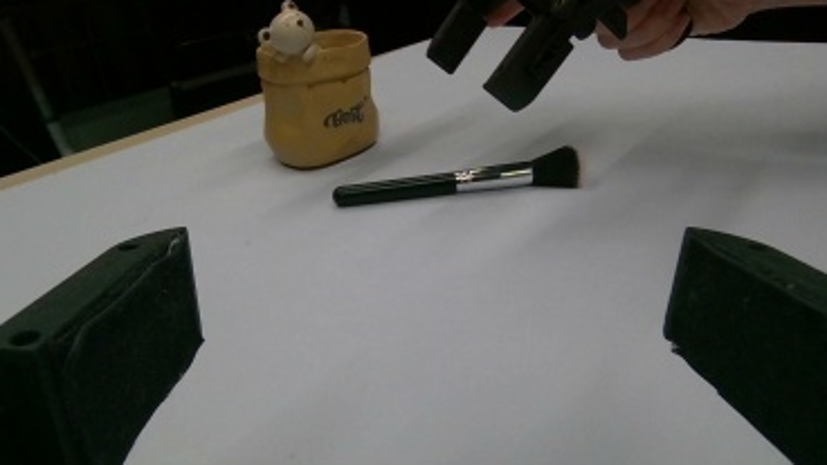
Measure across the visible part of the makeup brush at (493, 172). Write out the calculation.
Real size ≈ 14.0 cm
Endpoints: (343, 185), (579, 166)
Size in the image = √((579 - 343)² + (185 - 166)²) = 237 px
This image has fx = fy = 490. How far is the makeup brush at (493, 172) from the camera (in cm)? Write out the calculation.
Distance from the camera = focal length · real size / size in the image = 490 · 14.0 / 237 = 28.9 cm
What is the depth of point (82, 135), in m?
1.501
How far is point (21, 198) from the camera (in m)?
0.350
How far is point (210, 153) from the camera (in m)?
0.390
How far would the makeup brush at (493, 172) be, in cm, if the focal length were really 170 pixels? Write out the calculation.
Distance from the camera = focal length · real size / size in the image = 170 · 14.0 / 237 = 10.0 cm
